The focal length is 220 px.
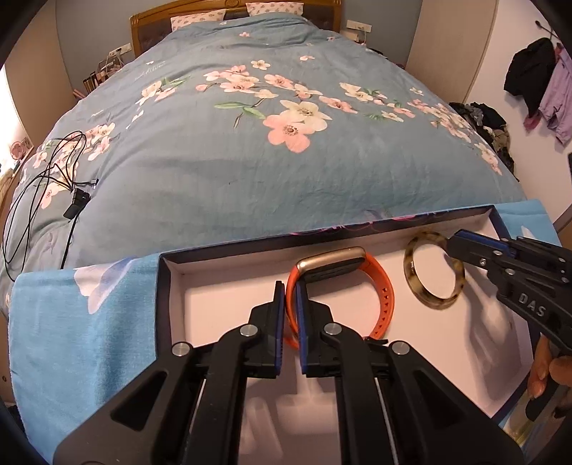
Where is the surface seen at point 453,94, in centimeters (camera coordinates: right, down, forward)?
(140.4, -116.4, 120.1)

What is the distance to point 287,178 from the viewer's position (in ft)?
0.946

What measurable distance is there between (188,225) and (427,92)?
0.993 m

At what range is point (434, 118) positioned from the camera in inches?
19.48

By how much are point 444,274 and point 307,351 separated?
0.467ft

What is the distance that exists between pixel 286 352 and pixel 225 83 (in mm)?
469

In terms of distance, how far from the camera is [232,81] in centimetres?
38.3

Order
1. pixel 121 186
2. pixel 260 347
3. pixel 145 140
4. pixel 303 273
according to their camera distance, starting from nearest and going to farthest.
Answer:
pixel 260 347 < pixel 303 273 < pixel 121 186 < pixel 145 140

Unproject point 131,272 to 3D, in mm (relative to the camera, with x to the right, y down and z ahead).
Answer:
(-114, 30, 129)

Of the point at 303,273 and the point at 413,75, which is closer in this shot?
the point at 303,273

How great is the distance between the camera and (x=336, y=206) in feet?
0.996

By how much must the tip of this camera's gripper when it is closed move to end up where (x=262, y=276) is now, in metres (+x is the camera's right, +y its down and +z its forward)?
(-0.016, -0.006, 0.007)

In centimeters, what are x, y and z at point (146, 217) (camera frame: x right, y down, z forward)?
(-18.0, -1.6, 23.7)

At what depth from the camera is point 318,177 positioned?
11.65 inches

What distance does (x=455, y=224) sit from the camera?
0.516ft

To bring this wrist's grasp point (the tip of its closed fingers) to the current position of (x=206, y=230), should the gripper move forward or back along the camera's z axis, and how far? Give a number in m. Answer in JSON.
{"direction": "forward", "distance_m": 0.131}

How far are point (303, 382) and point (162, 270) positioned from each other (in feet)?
0.338

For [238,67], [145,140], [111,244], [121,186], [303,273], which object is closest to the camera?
[303,273]

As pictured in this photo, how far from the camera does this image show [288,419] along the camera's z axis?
92 mm

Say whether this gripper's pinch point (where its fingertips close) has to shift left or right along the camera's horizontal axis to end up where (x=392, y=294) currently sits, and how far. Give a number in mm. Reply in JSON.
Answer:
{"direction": "right", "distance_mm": 63}

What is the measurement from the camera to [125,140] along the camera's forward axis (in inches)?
11.71

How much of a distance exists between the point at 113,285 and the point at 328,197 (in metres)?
0.272

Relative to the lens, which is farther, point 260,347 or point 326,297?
point 326,297

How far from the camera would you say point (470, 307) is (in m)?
0.130

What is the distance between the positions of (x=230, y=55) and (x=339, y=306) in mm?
797

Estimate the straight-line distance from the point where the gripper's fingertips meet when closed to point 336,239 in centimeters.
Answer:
4.2

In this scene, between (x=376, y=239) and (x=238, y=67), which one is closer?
(x=376, y=239)
